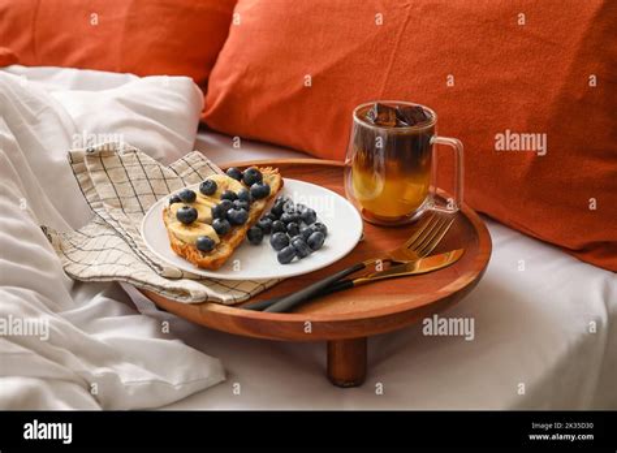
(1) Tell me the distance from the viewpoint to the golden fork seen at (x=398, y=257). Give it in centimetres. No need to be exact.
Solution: It's 118 centimeters away.
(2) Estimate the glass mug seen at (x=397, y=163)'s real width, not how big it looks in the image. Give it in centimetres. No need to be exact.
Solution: 11 centimeters, roughly.
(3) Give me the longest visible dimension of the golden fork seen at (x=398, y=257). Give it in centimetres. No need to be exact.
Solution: I'd guess 21 centimeters.
